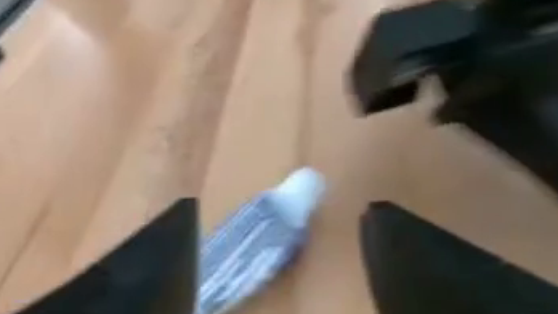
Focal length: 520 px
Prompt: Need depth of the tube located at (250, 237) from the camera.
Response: About 19.9cm.

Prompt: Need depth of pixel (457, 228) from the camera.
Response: About 22.6cm.

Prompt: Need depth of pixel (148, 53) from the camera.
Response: About 34.5cm.

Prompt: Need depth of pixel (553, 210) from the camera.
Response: About 23.2cm.

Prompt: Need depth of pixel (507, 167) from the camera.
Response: About 25.2cm.

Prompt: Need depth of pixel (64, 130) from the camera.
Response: About 28.4cm.

